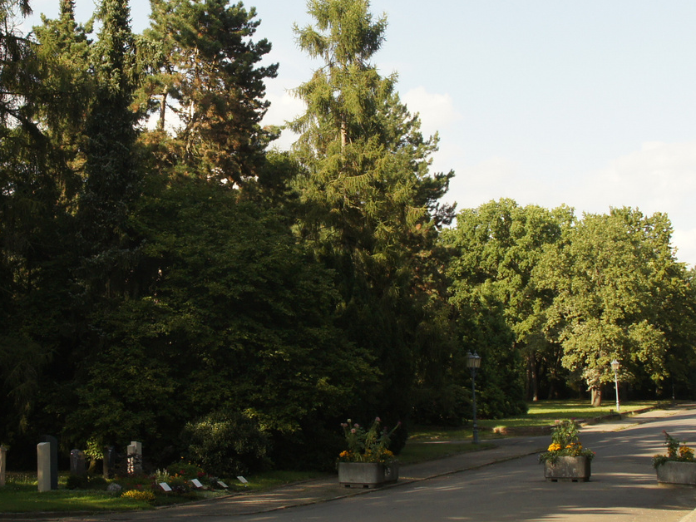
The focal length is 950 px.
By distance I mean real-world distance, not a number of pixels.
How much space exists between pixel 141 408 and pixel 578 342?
49014 millimetres

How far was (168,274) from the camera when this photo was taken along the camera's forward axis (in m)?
25.1

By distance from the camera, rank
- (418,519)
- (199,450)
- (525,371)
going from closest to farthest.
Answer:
(418,519)
(199,450)
(525,371)

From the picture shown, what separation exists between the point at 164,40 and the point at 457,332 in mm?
20697

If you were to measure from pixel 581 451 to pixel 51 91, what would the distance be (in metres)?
15.8

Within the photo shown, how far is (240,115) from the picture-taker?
41059mm

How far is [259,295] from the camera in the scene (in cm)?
2581

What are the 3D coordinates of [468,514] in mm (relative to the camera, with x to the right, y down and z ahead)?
(2059, 4503, 17648)

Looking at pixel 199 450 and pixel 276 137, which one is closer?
pixel 199 450

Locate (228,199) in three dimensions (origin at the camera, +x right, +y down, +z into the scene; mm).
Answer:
(-3580, -1815, 28065)

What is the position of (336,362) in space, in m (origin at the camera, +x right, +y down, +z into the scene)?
(-0.38, 2.75, 26.16)

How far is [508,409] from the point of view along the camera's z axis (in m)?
60.0

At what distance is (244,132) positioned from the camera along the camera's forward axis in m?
41.0

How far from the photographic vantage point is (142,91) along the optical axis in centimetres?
3768

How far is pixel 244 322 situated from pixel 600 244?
49652 millimetres

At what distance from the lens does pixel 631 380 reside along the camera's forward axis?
246 feet

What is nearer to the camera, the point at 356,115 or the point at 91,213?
the point at 91,213

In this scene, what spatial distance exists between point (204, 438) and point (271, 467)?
329 centimetres

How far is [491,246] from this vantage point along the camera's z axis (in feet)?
263

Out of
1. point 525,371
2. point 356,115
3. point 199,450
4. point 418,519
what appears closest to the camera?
point 418,519

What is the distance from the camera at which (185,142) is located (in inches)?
1561

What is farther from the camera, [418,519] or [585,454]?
[585,454]

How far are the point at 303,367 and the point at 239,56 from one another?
821 inches
